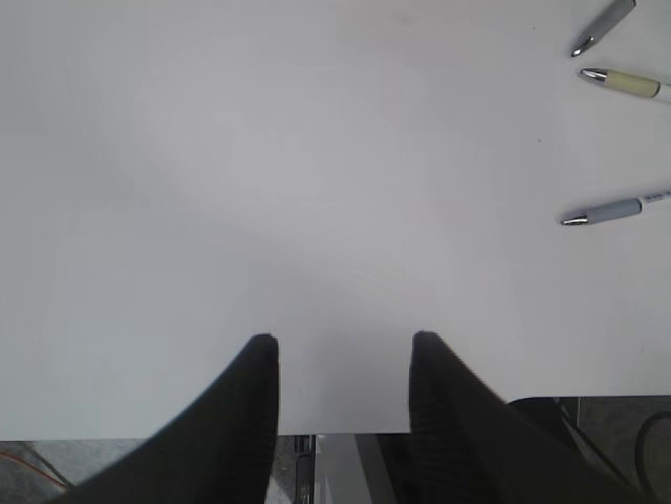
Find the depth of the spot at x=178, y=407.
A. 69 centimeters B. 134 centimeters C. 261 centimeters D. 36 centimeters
D

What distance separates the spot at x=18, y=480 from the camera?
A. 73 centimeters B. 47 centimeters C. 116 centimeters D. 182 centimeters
C

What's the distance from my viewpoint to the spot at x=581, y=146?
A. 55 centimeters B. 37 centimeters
B

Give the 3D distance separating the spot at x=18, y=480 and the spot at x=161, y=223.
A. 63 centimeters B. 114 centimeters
B

